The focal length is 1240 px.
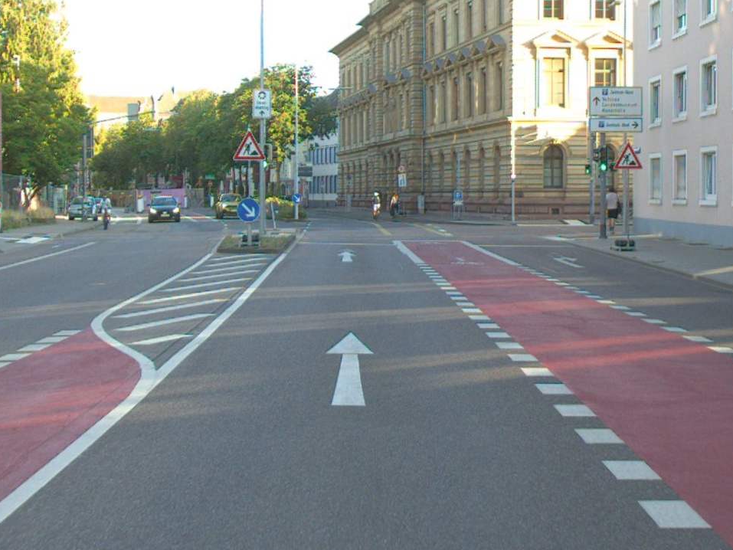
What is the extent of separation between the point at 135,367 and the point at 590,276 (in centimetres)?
1456

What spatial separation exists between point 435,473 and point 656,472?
122cm

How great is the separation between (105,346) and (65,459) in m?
5.24

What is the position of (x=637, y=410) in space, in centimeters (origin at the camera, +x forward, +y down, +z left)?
(871, 91, -191)

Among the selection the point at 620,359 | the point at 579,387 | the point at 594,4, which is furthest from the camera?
the point at 594,4

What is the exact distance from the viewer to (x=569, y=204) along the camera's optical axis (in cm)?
7233

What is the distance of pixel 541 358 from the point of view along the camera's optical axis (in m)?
11.5

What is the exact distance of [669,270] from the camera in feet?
86.2

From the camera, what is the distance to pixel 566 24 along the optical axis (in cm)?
7193

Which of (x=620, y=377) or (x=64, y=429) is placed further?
(x=620, y=377)

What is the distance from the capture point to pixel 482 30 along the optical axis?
3064 inches

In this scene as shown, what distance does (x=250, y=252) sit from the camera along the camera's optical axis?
29.6 m

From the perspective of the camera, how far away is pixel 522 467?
6.96 meters

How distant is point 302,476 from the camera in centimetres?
665

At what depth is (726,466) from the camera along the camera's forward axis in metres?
6.93

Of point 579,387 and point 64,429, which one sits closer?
point 64,429

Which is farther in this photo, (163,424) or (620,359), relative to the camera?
(620,359)

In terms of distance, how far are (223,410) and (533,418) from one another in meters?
2.14

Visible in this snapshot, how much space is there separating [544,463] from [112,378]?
4.30 metres

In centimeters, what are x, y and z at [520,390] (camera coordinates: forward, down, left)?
(967, 85, -120)

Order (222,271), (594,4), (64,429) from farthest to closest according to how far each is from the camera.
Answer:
(594,4) > (222,271) > (64,429)

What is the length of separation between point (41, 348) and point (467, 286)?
8949 mm

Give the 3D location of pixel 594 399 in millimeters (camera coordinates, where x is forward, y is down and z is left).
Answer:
(9232, 887, -1706)
